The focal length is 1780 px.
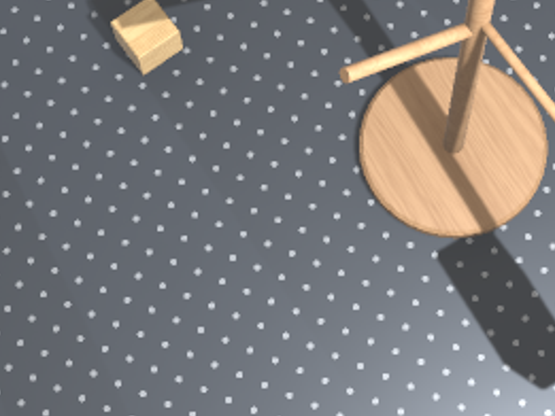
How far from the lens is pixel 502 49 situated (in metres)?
1.108

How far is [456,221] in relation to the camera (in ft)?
4.455

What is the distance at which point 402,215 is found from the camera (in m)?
1.361

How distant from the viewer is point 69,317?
4.467 ft

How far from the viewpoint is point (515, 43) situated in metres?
1.412
